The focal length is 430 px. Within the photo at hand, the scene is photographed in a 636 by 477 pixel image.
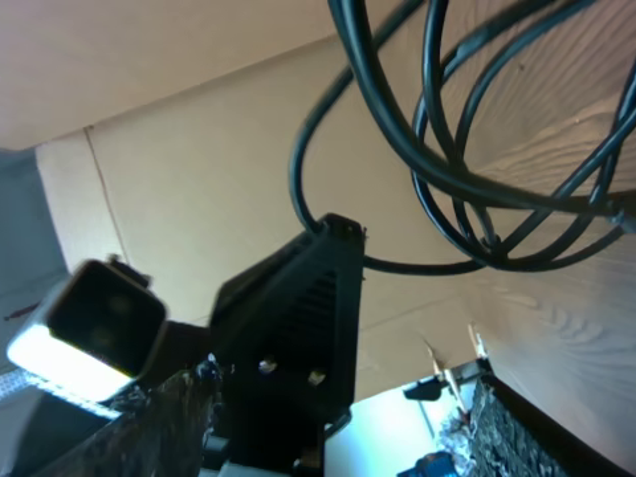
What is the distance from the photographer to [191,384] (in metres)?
0.086

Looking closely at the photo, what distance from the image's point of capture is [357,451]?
3288 millimetres

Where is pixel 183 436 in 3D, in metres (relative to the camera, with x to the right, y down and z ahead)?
(-0.024, 0.036, 0.079)

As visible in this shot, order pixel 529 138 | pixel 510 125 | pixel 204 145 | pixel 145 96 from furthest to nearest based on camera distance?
pixel 204 145 > pixel 145 96 > pixel 510 125 > pixel 529 138

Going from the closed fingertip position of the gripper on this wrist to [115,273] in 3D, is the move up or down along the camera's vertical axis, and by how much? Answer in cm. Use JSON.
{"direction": "up", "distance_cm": 1.9}

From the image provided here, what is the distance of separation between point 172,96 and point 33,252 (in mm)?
2966

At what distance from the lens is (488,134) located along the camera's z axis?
1.360 ft

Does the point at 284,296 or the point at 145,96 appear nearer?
the point at 284,296

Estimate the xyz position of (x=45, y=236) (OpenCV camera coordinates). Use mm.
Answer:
(-2128, -16, 3492)

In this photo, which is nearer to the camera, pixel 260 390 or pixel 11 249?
pixel 260 390

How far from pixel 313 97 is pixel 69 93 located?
18.58 inches

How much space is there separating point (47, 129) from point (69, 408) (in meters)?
0.886

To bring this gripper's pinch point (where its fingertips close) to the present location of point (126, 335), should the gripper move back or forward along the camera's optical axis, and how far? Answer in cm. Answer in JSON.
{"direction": "forward", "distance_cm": 8.1}

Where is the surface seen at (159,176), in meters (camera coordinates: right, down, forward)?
(-0.357, -0.140, 0.997)

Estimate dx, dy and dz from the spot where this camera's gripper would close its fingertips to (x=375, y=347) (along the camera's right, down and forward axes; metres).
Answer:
(0.125, 0.210, 0.865)

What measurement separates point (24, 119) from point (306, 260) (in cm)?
92.0

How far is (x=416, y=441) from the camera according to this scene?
10.613ft

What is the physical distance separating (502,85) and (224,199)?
2.401 feet

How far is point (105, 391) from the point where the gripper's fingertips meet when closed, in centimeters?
11.8

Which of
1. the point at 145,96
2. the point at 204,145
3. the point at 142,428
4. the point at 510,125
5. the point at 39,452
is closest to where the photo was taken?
the point at 142,428

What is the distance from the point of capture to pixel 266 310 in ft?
0.538

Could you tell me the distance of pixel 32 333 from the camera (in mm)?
155

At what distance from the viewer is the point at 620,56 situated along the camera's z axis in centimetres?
20.7

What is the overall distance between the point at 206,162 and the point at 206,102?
0.134 meters

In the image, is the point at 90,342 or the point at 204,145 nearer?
the point at 90,342

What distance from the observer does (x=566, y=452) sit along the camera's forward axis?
0.059 metres

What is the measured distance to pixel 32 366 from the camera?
0.529ft
